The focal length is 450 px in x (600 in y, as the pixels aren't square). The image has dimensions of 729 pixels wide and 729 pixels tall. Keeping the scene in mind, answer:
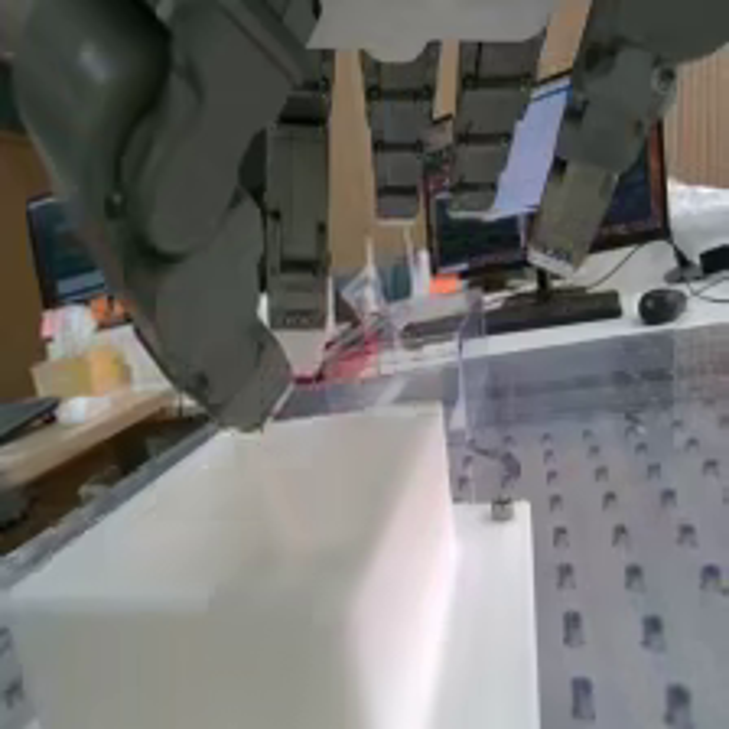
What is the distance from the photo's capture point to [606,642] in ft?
0.467

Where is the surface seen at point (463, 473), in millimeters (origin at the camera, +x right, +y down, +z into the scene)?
(57, 50, 269)

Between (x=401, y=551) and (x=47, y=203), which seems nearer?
(x=401, y=551)

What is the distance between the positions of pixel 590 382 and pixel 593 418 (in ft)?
0.221

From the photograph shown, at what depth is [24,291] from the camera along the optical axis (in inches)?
110.58

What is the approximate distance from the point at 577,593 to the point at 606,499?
0.062m

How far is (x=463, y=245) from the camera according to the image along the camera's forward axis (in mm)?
1131

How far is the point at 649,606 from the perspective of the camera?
15.1cm

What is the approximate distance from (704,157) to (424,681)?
8.609 feet

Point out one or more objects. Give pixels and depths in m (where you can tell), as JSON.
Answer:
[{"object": "white box", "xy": [196, 652]}, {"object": "small grey knob", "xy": [502, 509], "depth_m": 0.201}]

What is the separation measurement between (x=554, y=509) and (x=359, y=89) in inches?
111.05

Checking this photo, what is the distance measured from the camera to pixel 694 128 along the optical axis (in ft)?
6.812

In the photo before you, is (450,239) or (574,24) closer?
(450,239)

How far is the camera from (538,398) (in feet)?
1.147

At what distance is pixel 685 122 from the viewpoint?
2.084 metres

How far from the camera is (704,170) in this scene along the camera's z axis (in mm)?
2088

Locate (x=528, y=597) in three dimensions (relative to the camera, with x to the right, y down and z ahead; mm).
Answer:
(56, 62, 156)
